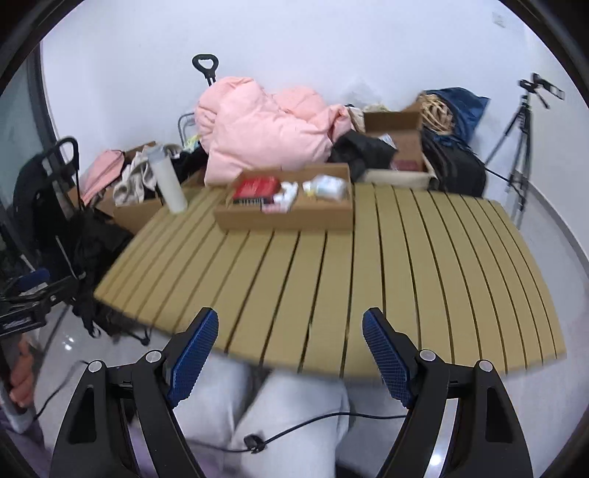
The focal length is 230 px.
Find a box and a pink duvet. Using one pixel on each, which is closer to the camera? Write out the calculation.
Box: pixel (309, 213), depth: about 44.1 cm
Pink duvet: pixel (248, 128), depth: about 58.3 cm
Compare the depths: 44.1 < 58.3
Closer to the camera: box
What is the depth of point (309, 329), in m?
0.334
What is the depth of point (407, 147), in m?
0.653
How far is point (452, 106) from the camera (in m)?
0.615
